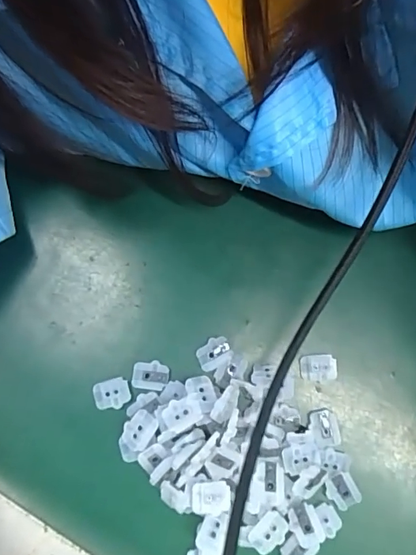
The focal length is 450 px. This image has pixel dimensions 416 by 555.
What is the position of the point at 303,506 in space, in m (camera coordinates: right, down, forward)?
(0.055, 0.130, 0.256)

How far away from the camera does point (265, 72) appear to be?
0.759 ft

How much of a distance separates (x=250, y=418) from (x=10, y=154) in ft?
0.725

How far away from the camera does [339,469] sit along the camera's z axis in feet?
0.855

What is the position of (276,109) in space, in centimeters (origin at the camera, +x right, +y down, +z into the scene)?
(3.3, -8.0, 21.2)

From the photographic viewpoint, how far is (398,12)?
18.5 cm

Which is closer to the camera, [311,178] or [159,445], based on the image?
[311,178]

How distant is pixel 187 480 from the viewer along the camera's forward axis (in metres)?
0.255

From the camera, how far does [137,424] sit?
0.859ft

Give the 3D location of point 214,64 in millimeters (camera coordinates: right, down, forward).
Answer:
(3, -98, 207)

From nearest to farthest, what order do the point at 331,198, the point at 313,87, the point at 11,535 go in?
1. the point at 313,87
2. the point at 331,198
3. the point at 11,535

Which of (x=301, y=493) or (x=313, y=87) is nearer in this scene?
(x=313, y=87)

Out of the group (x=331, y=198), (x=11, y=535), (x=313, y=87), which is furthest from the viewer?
(x=11, y=535)

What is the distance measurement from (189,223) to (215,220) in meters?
0.018

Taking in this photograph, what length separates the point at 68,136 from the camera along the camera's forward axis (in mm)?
245

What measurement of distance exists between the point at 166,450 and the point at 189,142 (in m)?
0.174

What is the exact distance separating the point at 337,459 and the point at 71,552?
0.162 metres

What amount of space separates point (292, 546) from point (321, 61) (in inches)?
10.10

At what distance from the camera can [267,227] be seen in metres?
0.298

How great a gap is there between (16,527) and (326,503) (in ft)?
0.587

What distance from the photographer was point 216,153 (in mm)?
248

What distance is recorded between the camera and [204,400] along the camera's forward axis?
0.845 ft

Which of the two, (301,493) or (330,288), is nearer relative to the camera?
(330,288)
